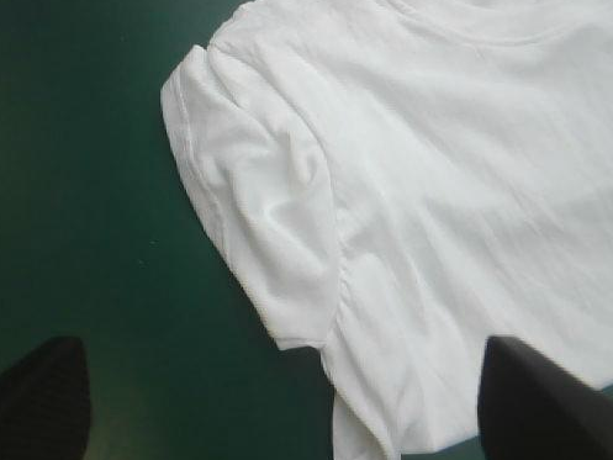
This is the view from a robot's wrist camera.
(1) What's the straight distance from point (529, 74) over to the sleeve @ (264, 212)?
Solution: roughly 17.5 cm
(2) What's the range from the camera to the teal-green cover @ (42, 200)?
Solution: roughly 36.4 cm
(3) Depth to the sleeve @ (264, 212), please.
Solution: roughly 32.7 cm
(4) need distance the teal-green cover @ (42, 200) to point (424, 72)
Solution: roughly 24.0 cm
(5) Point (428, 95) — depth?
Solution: roughly 35.2 cm
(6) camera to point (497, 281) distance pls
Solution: roughly 34.3 cm
